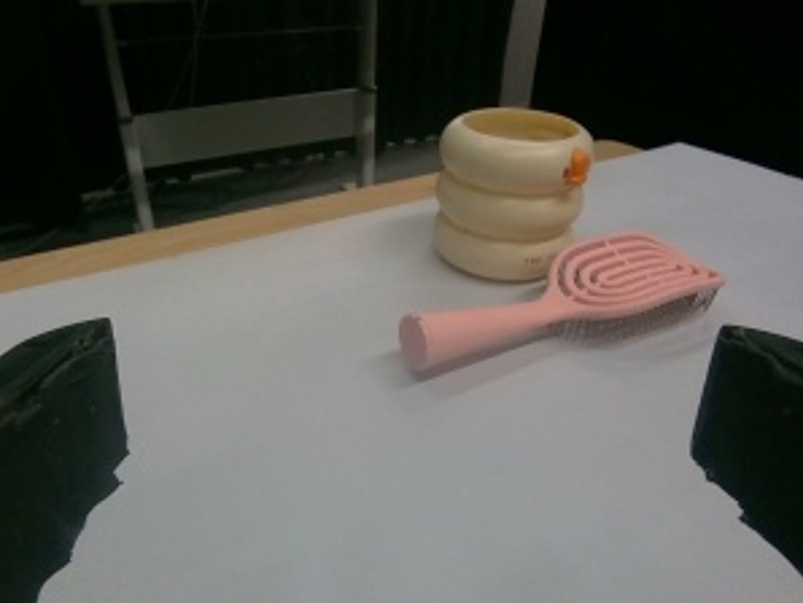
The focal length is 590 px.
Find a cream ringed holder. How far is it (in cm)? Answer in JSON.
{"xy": [510, 192], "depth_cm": 37.4}
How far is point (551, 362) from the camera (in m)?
0.34
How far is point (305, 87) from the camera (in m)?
2.05
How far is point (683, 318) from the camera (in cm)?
37.8
